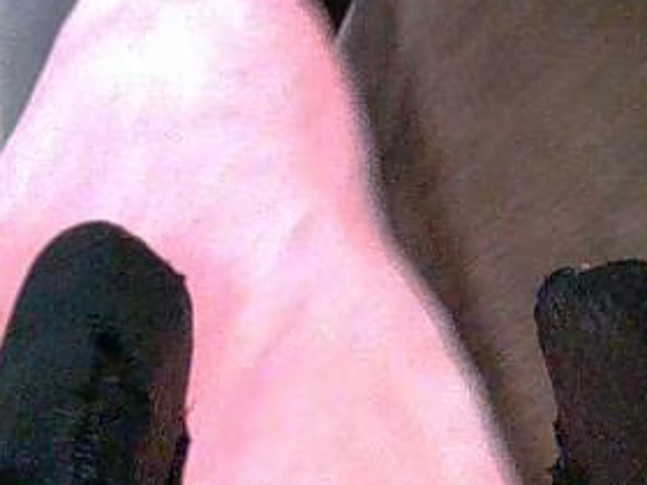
- Between the spot at pixel column 458, row 389 and the spot at pixel column 310, row 153, what's the distance in meters? Leave out the unit.
= 0.073
- Please tell me the depth of the spot at pixel column 17, row 331 as seen from the camera. Give it in meters. Leave out the unit.
= 0.077
- Is the spot at pixel column 47, row 275 farther from the camera than the spot at pixel column 458, row 389, or is it the other way around?
= spot at pixel column 458, row 389
- Now find how far the spot at pixel column 17, row 331 is from the spot at pixel column 243, row 294. Give it in meters. Leave out the unit.
= 0.125
- Tell me the distance from the viewpoint to the spot at pixel column 72, row 393. Give it in meters. Leave out the unit.
= 0.068
- Give me the depth of the spot at pixel column 243, row 294. Give it in meters. Leave out the unit.
= 0.201
- I want to know how far the spot at pixel column 72, row 393 is from the spot at pixel column 47, row 275. Give it in meters. Leave out the unit.
= 0.018
- What's the range from the camera to the spot at pixel column 310, row 153 in meters? Leave out the unit.
= 0.230
